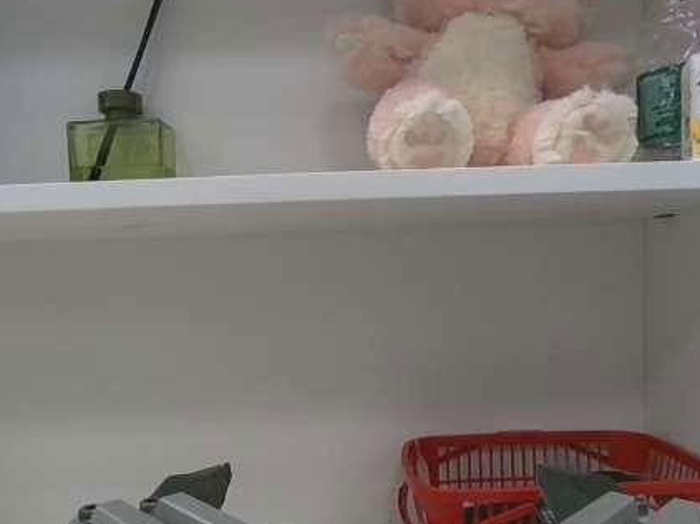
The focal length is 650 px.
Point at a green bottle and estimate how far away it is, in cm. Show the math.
Position in the image: (126, 145)
Endpoints: (69, 136), (173, 132)
Size in the image = √((173 − 69)² + (136 − 132)²) = 104 px
Real size ≈ 9.6 cm
Depth = focal length × real size ÷ size in the image = 650 × 9.6 ÷ 104 = 60.0 cm
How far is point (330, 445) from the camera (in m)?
0.668
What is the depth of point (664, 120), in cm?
49.3
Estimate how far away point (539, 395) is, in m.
0.665
